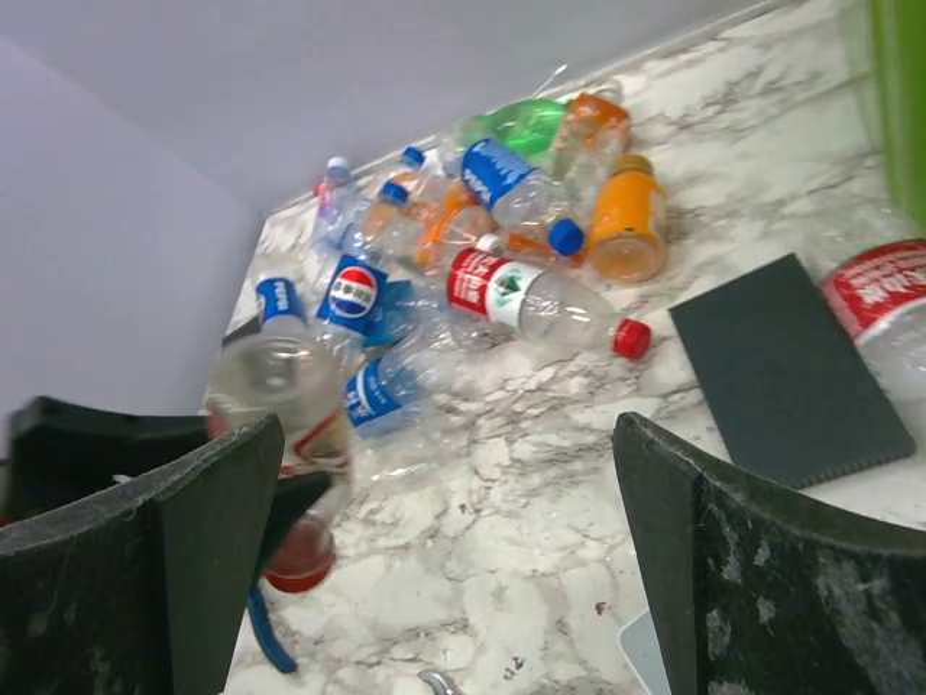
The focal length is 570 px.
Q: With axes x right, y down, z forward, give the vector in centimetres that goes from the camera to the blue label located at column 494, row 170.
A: (2.6, -17.9, 56.0)
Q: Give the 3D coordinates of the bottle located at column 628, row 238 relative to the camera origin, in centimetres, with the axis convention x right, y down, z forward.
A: (13.3, -9.4, 46.7)
